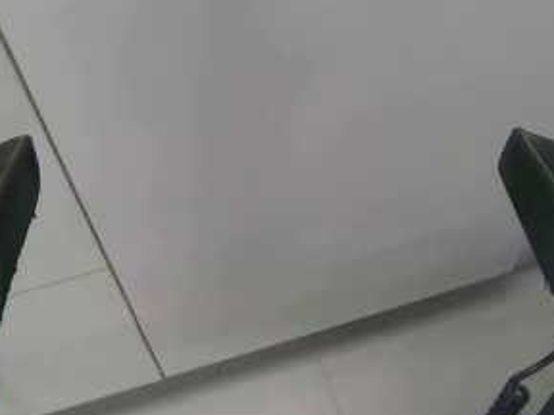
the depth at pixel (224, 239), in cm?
50.1 cm
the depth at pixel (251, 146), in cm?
42.6 cm
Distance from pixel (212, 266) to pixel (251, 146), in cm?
13.9 cm
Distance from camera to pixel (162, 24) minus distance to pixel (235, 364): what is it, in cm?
-45.3 cm
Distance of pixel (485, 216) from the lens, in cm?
61.8 cm
